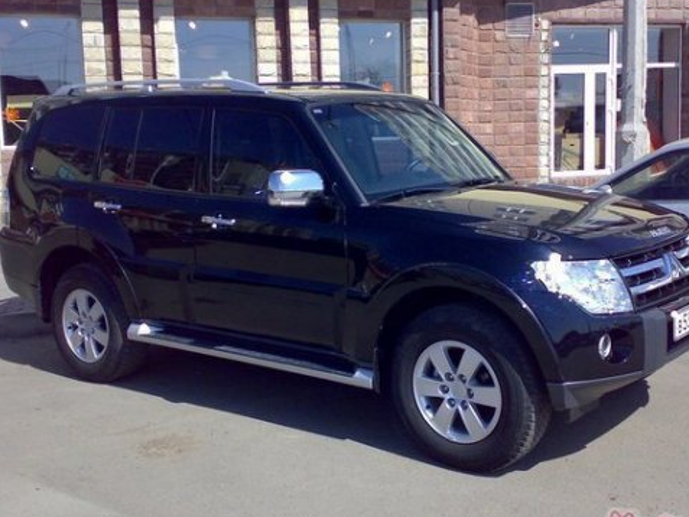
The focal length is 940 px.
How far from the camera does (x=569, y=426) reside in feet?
17.1

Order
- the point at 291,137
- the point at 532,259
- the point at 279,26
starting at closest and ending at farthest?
1. the point at 532,259
2. the point at 291,137
3. the point at 279,26

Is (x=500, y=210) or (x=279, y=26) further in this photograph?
(x=279, y=26)

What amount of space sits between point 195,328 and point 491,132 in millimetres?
11293

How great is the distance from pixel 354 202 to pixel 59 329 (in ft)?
8.78

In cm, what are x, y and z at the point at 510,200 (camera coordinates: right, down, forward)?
(92, -32, 517)

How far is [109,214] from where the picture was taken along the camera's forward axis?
6124 millimetres

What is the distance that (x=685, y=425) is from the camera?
5173 millimetres

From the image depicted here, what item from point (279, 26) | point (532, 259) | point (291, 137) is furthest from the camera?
point (279, 26)

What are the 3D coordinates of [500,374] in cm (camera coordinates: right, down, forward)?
(74, 55, 444)

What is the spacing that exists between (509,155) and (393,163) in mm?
11307

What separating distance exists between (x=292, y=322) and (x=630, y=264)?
1828 millimetres

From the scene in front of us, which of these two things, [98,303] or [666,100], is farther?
[666,100]

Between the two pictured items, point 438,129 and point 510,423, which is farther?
point 438,129

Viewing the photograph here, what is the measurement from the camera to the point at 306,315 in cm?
513

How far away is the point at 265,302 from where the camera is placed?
5304 millimetres

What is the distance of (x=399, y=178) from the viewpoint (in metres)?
5.33

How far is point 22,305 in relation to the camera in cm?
828

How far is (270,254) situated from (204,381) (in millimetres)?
1543

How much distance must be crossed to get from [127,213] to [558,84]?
476 inches

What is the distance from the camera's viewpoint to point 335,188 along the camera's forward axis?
5.07 meters

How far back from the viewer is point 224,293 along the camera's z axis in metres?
5.50

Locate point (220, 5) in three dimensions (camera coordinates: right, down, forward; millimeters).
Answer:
(-1914, -3909, 14547)
